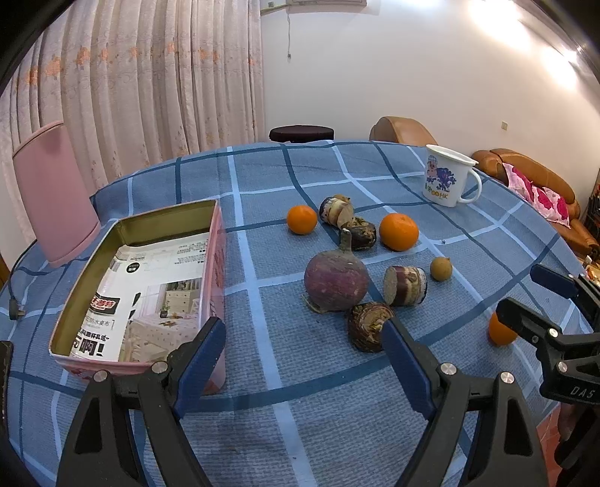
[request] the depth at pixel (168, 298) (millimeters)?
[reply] 192 millimetres
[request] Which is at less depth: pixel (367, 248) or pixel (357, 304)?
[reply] pixel (357, 304)
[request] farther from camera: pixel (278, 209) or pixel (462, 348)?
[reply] pixel (278, 209)
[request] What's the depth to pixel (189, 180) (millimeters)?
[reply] 366 millimetres
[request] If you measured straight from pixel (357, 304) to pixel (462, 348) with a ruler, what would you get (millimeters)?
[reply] 104 millimetres
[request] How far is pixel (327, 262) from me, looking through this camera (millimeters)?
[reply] 169 millimetres
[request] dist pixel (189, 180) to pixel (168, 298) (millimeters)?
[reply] 261 millimetres
